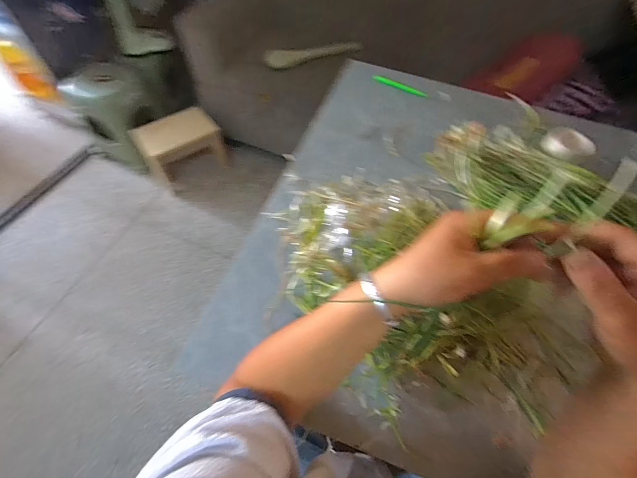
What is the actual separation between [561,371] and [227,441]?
447mm

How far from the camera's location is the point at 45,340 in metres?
1.032

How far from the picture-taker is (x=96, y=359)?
1007 mm

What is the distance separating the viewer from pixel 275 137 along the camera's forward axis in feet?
5.343

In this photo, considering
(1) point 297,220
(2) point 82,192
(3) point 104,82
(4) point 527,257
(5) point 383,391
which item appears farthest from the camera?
(2) point 82,192

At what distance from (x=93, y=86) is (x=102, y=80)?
0.045 m

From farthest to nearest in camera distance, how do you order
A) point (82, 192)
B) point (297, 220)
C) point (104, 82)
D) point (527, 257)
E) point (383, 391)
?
point (82, 192), point (104, 82), point (297, 220), point (383, 391), point (527, 257)

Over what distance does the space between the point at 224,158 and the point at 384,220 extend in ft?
3.735

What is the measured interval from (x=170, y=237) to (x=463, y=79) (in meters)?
1.452

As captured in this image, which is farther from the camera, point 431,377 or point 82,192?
point 82,192

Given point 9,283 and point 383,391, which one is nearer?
point 383,391

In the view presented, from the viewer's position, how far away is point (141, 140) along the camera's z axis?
1.296 m

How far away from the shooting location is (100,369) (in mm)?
997

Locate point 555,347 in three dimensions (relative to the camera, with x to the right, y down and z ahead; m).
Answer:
(0.335, 0.153, 0.419)

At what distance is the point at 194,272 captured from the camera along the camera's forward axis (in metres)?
1.224

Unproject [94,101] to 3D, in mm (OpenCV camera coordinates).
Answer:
(-943, -581, 1250)

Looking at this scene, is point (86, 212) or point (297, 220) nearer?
point (297, 220)

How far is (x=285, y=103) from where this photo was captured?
150.8 centimetres

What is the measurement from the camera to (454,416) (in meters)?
0.371

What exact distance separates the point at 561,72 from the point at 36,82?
2178mm

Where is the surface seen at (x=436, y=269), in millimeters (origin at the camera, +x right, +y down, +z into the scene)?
(89, 23, 222)

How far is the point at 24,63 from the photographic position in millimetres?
1389
